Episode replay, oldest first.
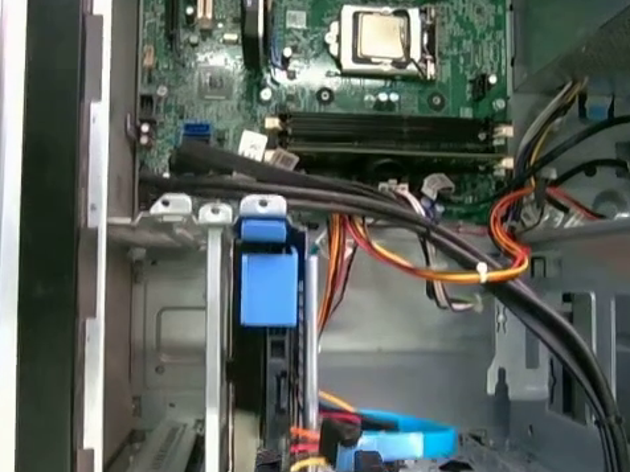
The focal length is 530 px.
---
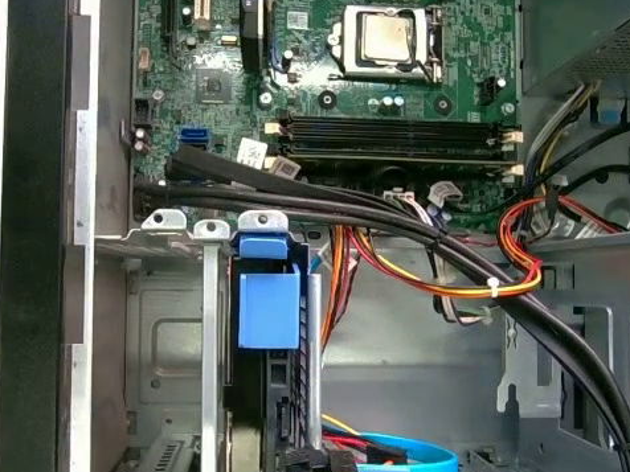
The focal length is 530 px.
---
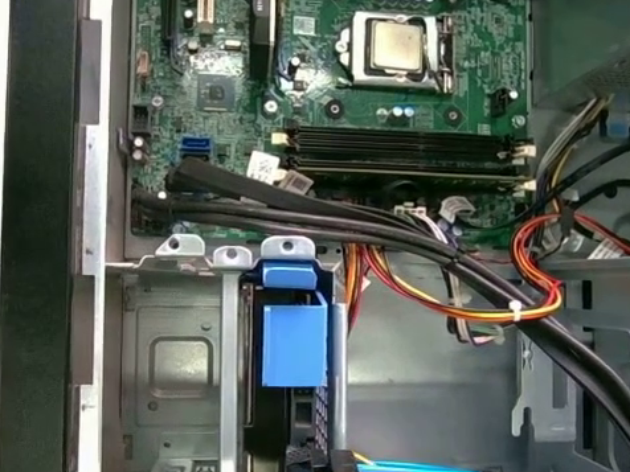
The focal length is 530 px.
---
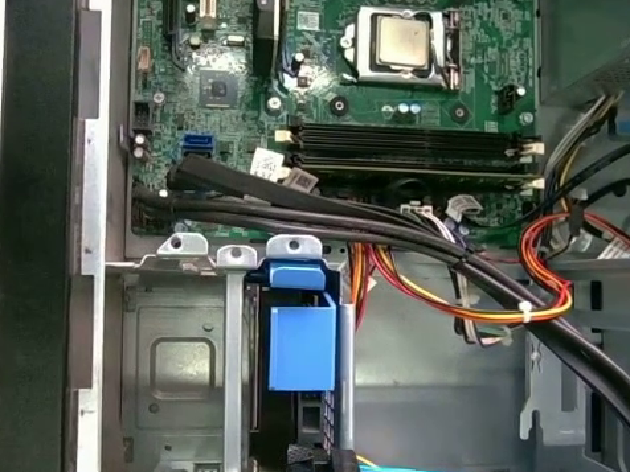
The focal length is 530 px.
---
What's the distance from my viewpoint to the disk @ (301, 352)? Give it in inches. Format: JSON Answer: {"value_in": 6.3}
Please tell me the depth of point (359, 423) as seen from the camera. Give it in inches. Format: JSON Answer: {"value_in": 12.5}
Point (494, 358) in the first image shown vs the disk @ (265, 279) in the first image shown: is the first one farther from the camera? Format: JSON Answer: {"value": true}
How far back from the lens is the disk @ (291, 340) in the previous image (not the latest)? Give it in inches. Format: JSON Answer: {"value_in": 6.5}
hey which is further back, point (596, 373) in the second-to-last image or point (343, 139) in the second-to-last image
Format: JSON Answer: {"value": "point (343, 139) in the second-to-last image"}
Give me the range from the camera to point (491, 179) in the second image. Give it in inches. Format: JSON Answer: {"value_in": 13.6}
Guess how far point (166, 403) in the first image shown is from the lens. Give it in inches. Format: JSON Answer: {"value_in": 13.0}
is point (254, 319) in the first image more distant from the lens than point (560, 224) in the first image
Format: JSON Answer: {"value": false}
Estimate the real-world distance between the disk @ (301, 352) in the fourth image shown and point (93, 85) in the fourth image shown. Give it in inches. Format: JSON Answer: {"value_in": 3.9}
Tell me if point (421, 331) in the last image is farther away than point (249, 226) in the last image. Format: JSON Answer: {"value": true}
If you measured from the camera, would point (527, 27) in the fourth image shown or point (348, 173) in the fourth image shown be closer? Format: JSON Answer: {"value": "point (348, 173) in the fourth image shown"}
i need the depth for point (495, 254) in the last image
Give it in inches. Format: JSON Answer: {"value_in": 12.9}
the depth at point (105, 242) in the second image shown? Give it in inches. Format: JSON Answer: {"value_in": 7.4}
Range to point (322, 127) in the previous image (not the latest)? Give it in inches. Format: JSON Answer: {"value_in": 12.3}
